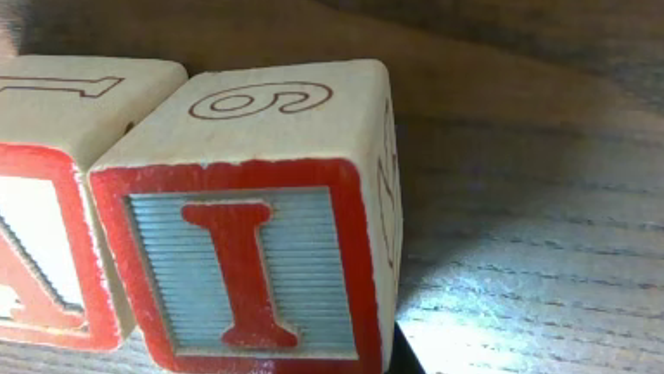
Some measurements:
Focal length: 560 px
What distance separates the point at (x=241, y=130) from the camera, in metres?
Maybe 0.06 m.
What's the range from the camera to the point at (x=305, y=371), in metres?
It's about 0.07 m away.
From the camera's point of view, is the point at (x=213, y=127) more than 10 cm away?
No.
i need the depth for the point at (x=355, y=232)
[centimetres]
Approximately 6 cm.
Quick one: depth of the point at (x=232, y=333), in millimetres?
The depth is 66 mm.
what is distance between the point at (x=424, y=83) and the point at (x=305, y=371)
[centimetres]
About 4 cm.
